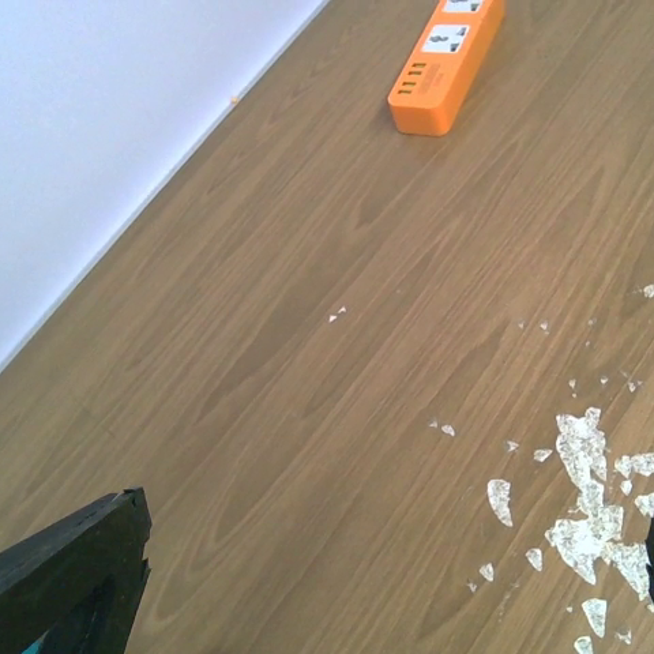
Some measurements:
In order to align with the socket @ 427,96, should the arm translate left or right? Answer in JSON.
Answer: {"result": "right"}
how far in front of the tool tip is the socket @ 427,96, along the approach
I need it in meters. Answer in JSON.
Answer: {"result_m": 0.392}
